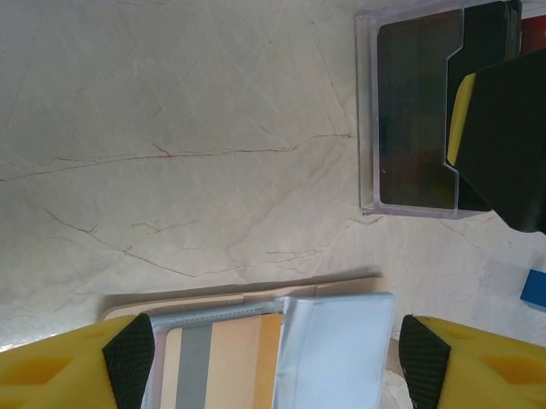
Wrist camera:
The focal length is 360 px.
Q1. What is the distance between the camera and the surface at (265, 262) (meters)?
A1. 0.169

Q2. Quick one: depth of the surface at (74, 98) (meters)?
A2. 0.117

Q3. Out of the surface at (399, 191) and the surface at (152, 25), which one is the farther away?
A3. surface at (399, 191)

